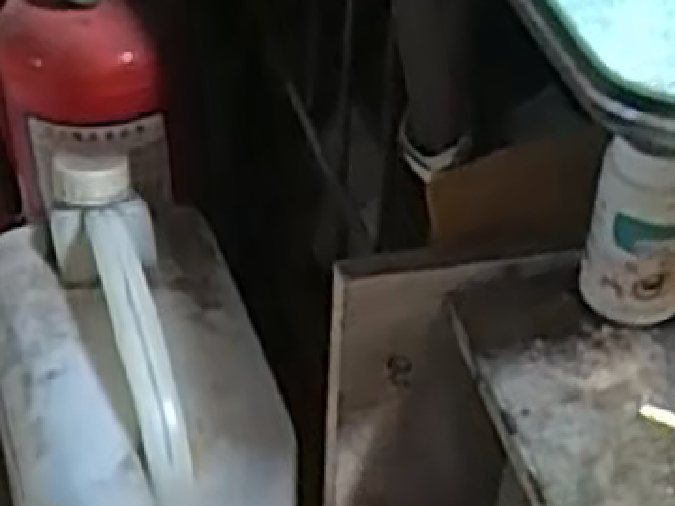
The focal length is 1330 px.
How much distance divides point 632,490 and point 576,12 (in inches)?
7.98

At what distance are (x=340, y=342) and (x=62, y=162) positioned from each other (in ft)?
0.741

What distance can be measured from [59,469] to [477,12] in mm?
315

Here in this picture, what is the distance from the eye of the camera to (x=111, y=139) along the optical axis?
2.715 feet

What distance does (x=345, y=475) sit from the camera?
70.3 cm

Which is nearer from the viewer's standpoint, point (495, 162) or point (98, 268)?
point (495, 162)

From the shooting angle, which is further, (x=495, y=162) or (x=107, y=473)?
(x=107, y=473)

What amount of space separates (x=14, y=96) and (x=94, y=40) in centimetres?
7.3

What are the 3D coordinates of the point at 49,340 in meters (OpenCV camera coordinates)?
(-0.159, 0.048, 0.732)

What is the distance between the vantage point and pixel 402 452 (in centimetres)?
69.6

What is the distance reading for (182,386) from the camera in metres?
0.718

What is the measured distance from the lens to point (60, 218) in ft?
2.529

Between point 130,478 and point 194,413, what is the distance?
0.051m

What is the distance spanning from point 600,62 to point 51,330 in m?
0.403

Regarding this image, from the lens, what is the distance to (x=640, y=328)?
61.7 centimetres

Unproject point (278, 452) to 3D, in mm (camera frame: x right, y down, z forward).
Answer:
(-32, 109, 719)

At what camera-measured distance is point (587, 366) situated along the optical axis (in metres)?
0.597

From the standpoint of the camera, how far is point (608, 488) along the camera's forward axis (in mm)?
544

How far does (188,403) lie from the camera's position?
2.334 feet

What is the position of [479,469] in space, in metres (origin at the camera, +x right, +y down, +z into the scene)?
(0.075, 0.115, 0.703)
